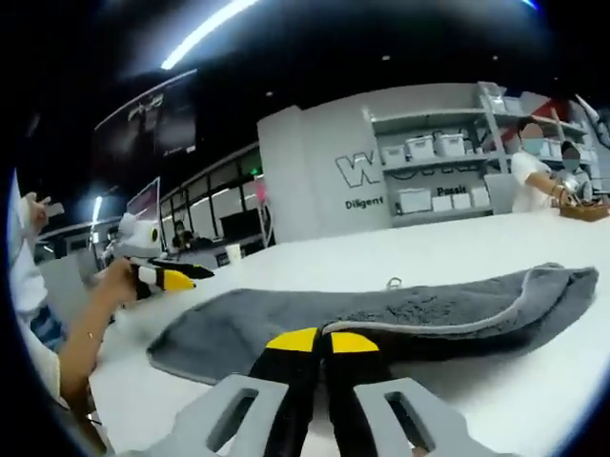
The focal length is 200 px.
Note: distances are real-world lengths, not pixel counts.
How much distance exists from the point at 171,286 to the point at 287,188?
2755 millimetres

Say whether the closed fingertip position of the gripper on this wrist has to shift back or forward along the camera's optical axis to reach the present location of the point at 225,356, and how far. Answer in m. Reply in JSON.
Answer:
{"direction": "forward", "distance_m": 0.078}

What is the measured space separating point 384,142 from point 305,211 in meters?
1.490

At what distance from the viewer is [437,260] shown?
0.423 meters

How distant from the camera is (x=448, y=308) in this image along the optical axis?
21.6 cm

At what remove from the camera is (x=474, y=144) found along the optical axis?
1.957 m

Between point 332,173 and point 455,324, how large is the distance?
277.5 centimetres

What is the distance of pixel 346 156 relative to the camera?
105.12 inches

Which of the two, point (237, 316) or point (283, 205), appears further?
point (283, 205)

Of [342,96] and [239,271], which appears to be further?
[342,96]

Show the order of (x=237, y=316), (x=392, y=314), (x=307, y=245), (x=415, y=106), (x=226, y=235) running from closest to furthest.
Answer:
(x=392, y=314), (x=237, y=316), (x=307, y=245), (x=415, y=106), (x=226, y=235)

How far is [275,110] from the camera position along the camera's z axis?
8.849 ft

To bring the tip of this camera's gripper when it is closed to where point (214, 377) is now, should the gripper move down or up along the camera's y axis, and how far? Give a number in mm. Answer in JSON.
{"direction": "down", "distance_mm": 102}

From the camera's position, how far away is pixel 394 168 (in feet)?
6.379

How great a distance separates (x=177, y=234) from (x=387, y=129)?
3.511 m

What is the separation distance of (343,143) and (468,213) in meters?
2.027

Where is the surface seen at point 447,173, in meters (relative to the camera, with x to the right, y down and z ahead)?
(1.779, -0.855, 2.218)

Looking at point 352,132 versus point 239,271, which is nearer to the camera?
point 239,271

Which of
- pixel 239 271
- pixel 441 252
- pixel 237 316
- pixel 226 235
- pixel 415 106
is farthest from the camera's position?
pixel 226 235

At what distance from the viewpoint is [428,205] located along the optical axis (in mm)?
2074

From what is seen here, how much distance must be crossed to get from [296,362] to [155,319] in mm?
460

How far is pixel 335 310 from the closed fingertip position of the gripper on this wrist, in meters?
0.174

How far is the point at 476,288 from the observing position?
24.0cm

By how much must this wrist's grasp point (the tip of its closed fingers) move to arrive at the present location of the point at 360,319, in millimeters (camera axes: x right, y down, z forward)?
(49, 58, 126)

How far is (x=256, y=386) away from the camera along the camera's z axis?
0.061 metres

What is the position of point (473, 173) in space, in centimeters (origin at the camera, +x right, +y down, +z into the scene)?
(217.6, -87.5, 206.7)

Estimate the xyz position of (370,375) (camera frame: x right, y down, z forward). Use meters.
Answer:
(0.023, 0.058, 0.067)
